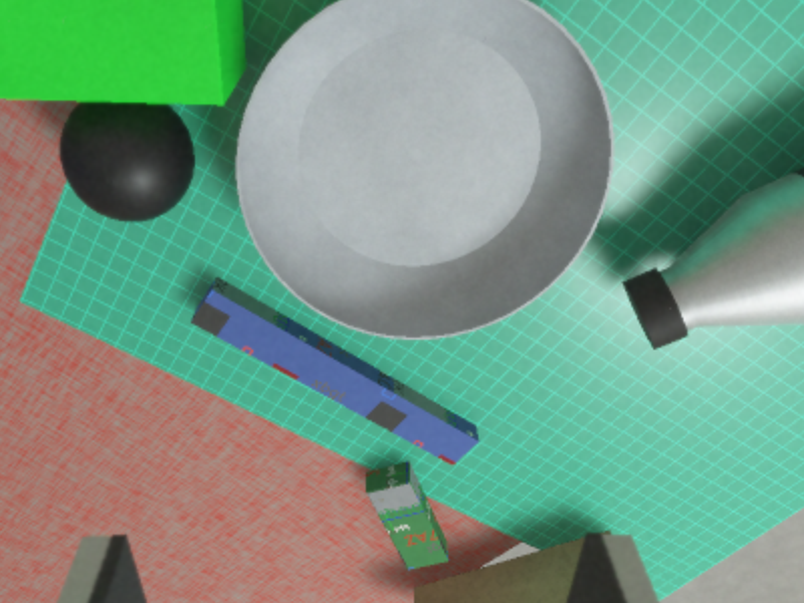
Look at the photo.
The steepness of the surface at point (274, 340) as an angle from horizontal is 1°.
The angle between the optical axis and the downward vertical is 31°.
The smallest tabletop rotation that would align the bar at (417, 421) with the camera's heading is 50°.
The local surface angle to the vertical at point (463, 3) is 42°.
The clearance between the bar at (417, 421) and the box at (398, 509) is 19 mm.
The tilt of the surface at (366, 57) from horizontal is 1°.
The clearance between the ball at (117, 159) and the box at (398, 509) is 177 mm.
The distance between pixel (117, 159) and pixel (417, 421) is 181 mm.
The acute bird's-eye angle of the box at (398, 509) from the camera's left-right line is 71°.
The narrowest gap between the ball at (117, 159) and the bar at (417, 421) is 43 mm.
